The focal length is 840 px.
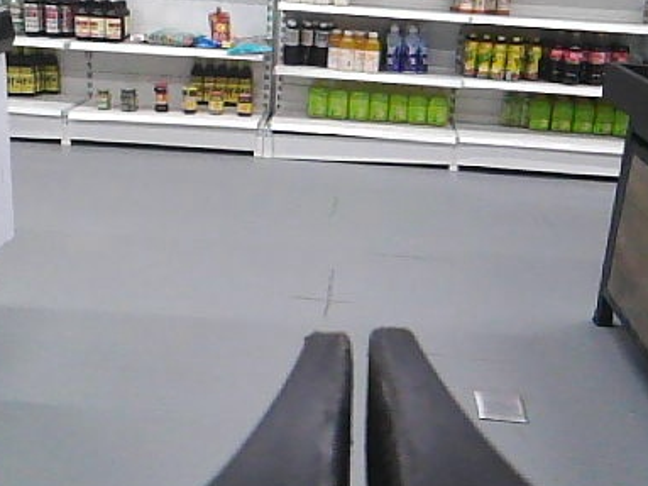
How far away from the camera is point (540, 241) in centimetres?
309.4

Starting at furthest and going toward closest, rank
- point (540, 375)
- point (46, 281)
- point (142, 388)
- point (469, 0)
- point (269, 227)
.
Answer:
point (469, 0)
point (269, 227)
point (46, 281)
point (540, 375)
point (142, 388)

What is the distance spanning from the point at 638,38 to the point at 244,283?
2440mm

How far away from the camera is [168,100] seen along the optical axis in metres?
4.045

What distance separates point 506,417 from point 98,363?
3.223ft

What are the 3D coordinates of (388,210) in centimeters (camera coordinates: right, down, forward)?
(25.4, -12.8, 332.7)

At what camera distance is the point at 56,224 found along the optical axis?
2.978 meters

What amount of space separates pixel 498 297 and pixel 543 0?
6.544ft

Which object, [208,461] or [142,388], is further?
[142,388]

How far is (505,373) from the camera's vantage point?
7.041 feet

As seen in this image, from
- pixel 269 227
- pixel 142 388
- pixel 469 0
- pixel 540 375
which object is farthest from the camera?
pixel 469 0

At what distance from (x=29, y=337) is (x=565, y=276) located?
1660mm

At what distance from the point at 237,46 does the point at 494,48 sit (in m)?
1.213

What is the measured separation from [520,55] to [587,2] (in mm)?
471

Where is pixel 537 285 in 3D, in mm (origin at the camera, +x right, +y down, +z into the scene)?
(686, 136, 2699)

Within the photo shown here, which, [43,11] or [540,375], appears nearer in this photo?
[540,375]

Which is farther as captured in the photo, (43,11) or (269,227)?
(43,11)

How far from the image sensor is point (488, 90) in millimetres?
4079

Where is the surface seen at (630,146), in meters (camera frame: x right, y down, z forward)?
(0.817, -0.258, 2.205)

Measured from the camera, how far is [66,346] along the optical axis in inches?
84.74

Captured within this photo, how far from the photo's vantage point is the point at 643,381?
84.45 inches

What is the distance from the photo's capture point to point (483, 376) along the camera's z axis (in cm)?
212.2

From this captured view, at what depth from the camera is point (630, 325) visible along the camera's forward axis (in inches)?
85.73
